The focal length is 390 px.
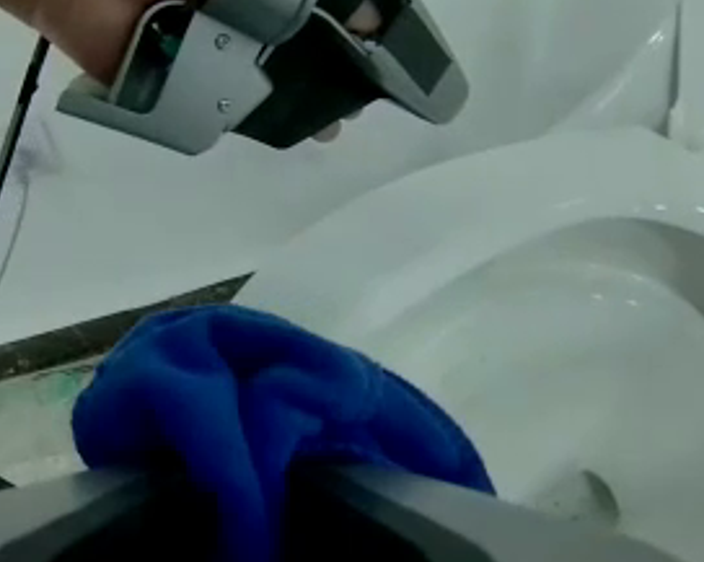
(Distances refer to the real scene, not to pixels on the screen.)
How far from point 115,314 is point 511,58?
0.896m

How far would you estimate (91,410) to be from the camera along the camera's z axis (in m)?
0.089

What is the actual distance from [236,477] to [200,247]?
59.7cm

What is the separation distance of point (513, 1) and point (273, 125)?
0.711 m

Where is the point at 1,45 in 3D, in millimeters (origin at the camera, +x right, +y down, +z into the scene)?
(-396, -285, 293)

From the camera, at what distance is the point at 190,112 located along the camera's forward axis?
0.130m

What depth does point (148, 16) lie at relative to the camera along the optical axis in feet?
0.345

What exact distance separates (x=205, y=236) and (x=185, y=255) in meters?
0.050

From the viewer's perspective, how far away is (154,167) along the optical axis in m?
0.512

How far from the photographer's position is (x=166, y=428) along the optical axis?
88 millimetres

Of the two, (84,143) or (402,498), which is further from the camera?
(84,143)

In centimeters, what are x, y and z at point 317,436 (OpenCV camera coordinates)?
(-0.8, 4.2, 10.4)

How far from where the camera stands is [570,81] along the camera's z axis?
2.255ft

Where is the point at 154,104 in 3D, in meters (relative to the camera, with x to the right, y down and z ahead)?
(-0.070, -0.066, 0.123)

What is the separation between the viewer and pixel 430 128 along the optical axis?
71.5 cm

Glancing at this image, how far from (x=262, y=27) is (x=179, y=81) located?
0.116 ft

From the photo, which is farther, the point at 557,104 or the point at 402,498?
the point at 557,104

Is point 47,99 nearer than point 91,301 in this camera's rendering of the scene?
Yes

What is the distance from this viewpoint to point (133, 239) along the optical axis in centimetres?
56.0

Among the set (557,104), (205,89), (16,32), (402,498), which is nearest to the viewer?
(402,498)

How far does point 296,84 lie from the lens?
0.550ft

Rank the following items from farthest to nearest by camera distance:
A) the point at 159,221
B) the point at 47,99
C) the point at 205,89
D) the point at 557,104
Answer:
1. the point at 557,104
2. the point at 159,221
3. the point at 47,99
4. the point at 205,89

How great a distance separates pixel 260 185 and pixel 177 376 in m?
0.565
